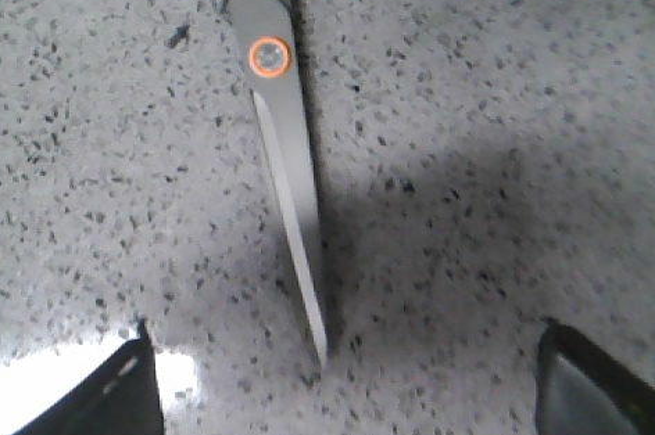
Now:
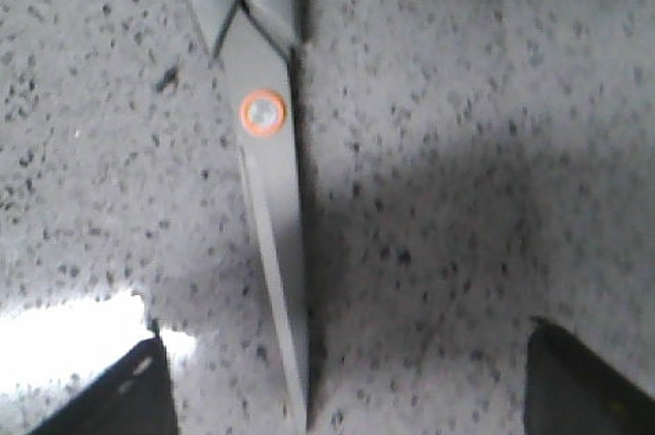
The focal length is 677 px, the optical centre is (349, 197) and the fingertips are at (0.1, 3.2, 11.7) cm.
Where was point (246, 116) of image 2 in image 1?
[254, 60]
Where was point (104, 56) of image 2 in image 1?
[120, 17]
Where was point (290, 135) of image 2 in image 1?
[297, 78]
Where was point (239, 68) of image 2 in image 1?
[246, 18]
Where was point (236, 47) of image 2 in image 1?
out of view
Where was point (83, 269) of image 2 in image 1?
[109, 215]
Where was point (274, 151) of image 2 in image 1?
[281, 90]
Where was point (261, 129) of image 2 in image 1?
[269, 71]
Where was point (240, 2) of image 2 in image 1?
out of view
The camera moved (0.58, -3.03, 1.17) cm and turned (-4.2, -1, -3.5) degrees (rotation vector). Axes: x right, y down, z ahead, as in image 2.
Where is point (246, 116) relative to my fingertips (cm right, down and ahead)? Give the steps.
In image 1: (254, 60)
Lens distortion: small
Without the rotation = (254, 60) rotated by (4.2, 1, 3.5) degrees = (275, 3)
Disparity in y = 3 − 116 = -113 px
Pixels from centre = 3 − 197 = -194 px
Depth = (focal length × move down − pixels from centre × move ahead) ÷ disparity = (677 × (-3.03) − (-194) × 1.17) ÷ (-113) = (-2051.31 − (-226.98)) ÷ (-113) = -1824.33 ÷ (-113) = 16.1 cm
Right of the camera = (x − centre x) × depth ÷ focal length = (246 − 349) × 16.1 ÷ 677 = -2.4 cm
Down from the camera = (y − centre y) × depth ÷ focal length = (116 − 197) × 16.1 ÷ 677 = -1.9 cm
From the fingertips = (right, down, depth) − fingertips = (-2.4, -1.9, 16.1) − (0.1, 3.2, 11.7) = (-2.5, -5.1, 4.4) cm
Would closing now pinch that exact spot? no
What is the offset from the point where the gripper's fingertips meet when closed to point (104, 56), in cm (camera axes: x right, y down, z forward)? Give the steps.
In image 1: (120, 17)
Lens distortion: small
Without the rotation = (120, 17) rotated by (4.2, 1, 3.5) degrees = (141, -50)
Disparity in y = -50 − 56 = -106 px
Pixels from centre = -50 − 197 = -247 px
Depth = (focal length × move down − pixels from centre × move ahead) ÷ disparity = (677 × (-3.03) − (-247) × 1.17) ÷ (-106) = (-2051.31 − (-288.99)) ÷ (-106) = -1762.32 ÷ (-106) = 16.6 cm
Right of the camera = (x − centre x) × depth ÷ focal length = (104 − 349) × 16.6 ÷ 677 = -6.0 cm
Down from the camera = (y − centre y) × depth ÷ focal length = (56 − 197) × 16.6 ÷ 677 = -3.5 cm
From the fingertips = (right, down, depth) − fingertips = (-6.0, -3.5, 16.6) − (0.1, 3.2, 11.7) = (-6.1, -6.7, 4.9) cm
Would closing now pinch that exact spot? no
